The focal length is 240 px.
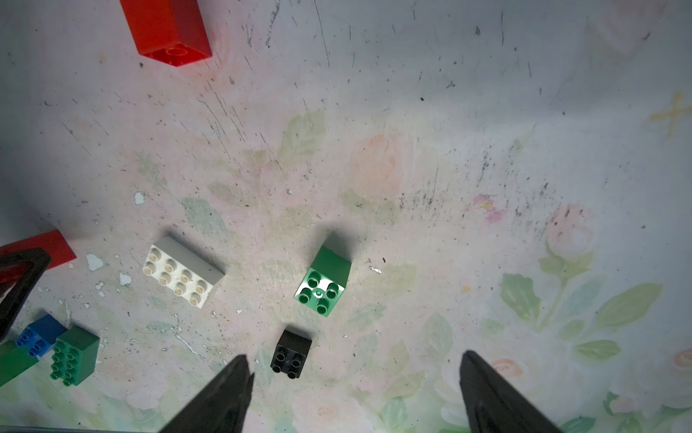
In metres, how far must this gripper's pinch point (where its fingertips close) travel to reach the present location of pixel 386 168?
0.137

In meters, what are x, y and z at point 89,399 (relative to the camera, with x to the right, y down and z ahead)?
(-0.359, 0.225, 0.334)

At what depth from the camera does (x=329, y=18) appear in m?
0.168

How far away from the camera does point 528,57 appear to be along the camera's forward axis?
0.527 ft

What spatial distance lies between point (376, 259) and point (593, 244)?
171mm

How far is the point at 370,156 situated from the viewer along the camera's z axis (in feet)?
0.629

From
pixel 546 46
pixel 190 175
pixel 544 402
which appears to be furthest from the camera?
pixel 544 402

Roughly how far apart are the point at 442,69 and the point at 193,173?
21.6cm

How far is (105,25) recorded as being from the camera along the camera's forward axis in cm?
18.8

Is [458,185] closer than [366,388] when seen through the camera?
Yes

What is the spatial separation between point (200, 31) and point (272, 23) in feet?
0.171

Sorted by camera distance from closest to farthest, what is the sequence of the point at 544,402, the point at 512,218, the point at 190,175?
the point at 512,218, the point at 190,175, the point at 544,402

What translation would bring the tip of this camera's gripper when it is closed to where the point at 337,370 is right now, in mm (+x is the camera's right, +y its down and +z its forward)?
(-14, 98, 168)

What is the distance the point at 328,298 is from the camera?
0.190 meters

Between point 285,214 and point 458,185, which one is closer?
point 458,185

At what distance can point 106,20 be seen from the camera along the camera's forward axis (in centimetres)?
18.7

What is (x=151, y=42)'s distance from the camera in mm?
156

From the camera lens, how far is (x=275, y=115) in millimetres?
192

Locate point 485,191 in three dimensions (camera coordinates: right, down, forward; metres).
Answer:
(0.105, -0.023, 0.189)

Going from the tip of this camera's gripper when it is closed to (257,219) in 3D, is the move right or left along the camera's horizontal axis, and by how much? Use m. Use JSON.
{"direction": "left", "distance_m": 0.084}

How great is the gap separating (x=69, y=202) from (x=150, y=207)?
90 mm

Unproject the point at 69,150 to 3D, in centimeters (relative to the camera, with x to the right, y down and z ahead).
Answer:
(-25.9, -6.3, 22.4)

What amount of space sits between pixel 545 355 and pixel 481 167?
18.0 centimetres

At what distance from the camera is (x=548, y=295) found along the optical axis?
209 mm

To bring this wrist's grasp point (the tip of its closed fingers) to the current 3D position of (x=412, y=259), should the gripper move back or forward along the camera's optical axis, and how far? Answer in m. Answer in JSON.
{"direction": "forward", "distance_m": 0.119}

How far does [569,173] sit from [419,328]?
6.63 inches
